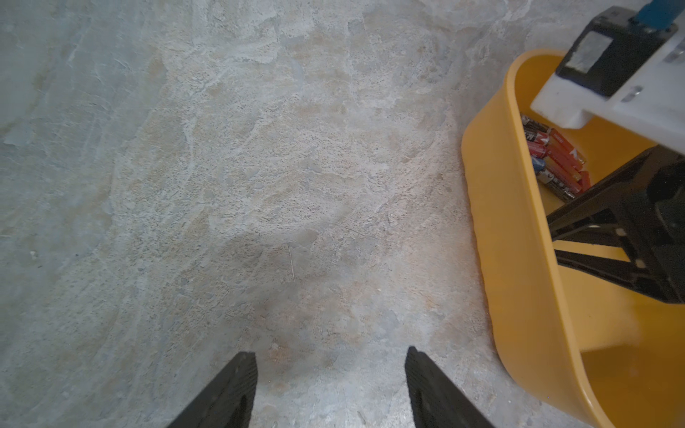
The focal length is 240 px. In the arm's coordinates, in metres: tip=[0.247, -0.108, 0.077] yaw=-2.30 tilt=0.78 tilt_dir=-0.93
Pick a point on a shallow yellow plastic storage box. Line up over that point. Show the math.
Shallow yellow plastic storage box: at (590, 342)
Going straight down, the gripper lands at: (315, 334)
Error right in the picture ≈ 0.222 m
Error up in the picture ≈ -0.012 m
Picture right, in the arm's axes = (cos(yaw), sin(yaw)) = (cos(-2.30), sin(-2.30)) = (-0.666, -0.746)
Picture up, in the arm's axes = (-sin(yaw), cos(yaw)) = (0.746, -0.666)
Move = error right * picture right + error up * picture up = 0.222 * (-0.666, -0.746) + (-0.012) * (0.746, -0.666) = (-0.157, -0.158) m
New position = tip + move = (0.247, -0.108) + (-0.157, -0.158) = (0.090, -0.266) m
Distance to move = sqrt((-0.157)^2 + (-0.158)^2) = 0.223 m
Already lined up (within 0.02 m)? 0.223 >= 0.02, so no
